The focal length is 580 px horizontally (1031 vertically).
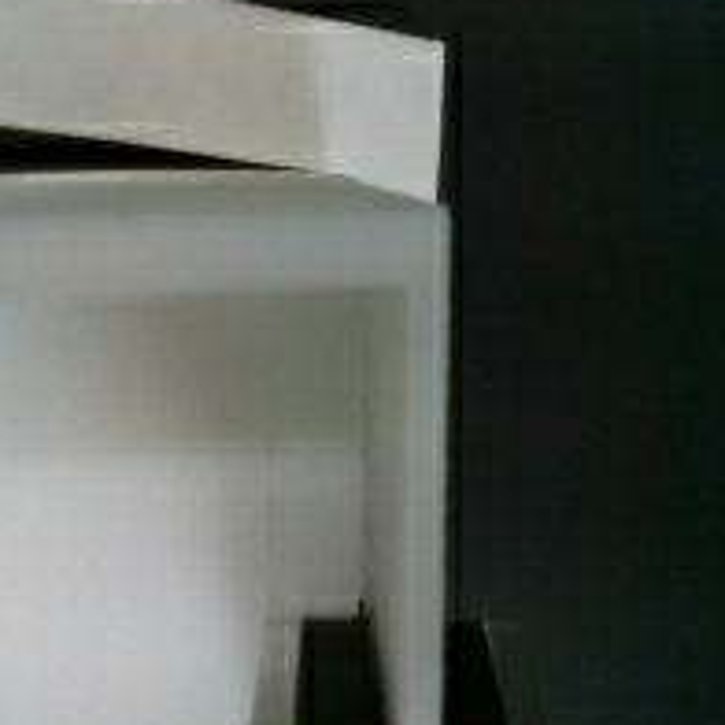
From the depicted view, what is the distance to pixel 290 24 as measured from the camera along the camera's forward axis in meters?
0.139

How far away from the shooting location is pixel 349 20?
166 mm

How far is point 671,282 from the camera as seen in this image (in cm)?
19.4

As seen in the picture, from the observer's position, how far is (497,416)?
0.187m

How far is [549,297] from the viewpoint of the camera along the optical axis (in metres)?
0.186

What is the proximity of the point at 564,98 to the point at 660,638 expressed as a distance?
11.1cm

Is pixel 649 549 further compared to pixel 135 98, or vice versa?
pixel 649 549

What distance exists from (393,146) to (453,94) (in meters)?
0.036

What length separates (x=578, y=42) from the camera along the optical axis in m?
0.179

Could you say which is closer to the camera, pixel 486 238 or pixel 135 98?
pixel 135 98

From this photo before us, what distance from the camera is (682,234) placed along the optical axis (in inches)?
7.59

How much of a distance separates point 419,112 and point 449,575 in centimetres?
8.7

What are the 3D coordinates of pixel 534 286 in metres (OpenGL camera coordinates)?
(0.054, 0.013, -0.185)

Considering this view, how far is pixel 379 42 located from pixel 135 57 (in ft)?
0.189

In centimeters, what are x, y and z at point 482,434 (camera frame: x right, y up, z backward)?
(3.8, -1.3, -18.7)

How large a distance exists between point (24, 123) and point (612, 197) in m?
0.165

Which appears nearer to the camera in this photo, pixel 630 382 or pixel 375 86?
pixel 375 86

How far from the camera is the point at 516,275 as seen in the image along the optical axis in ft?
0.601

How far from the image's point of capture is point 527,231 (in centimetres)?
18.2

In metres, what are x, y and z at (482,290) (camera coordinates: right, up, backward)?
(0.037, 0.013, -0.182)
